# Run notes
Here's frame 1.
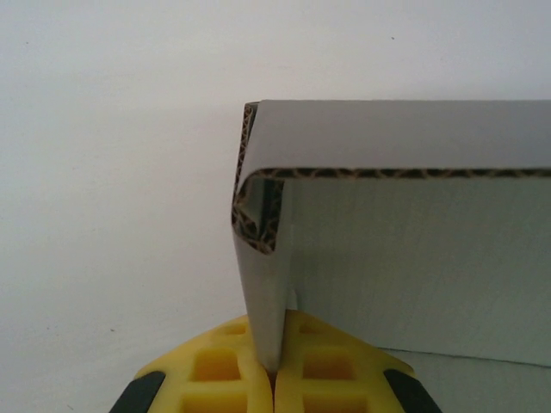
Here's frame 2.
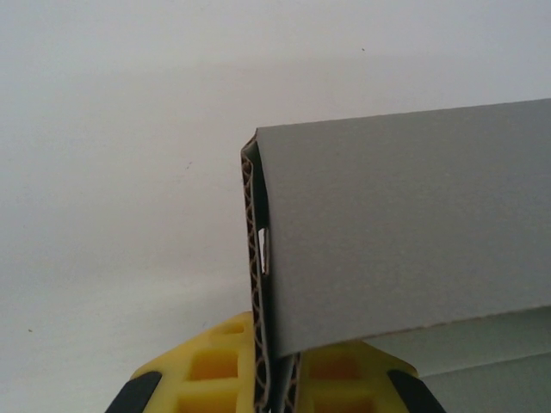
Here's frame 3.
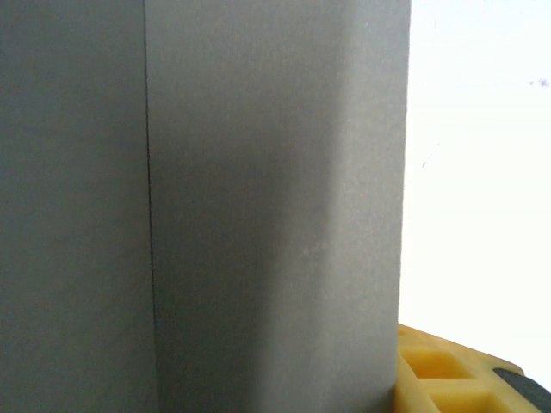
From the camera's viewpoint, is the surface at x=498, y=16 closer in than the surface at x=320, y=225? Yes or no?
No.
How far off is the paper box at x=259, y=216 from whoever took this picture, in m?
It's about 0.047 meters away.
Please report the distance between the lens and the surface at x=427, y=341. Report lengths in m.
It's roughly 0.075 meters from the lens.
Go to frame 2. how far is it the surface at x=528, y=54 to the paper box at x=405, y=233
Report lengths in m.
Roughly 0.377 meters in a straight line.
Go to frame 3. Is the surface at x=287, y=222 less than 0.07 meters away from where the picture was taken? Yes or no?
Yes.
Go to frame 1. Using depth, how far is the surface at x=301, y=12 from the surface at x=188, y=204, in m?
It comes to 0.214 meters.
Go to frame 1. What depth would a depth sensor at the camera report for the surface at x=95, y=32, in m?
It's roughly 0.280 meters from the lens.
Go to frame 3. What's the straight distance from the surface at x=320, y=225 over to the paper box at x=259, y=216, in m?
I'd say 0.009 meters.
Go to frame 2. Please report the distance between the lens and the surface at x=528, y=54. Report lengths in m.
Its depth is about 0.325 meters.
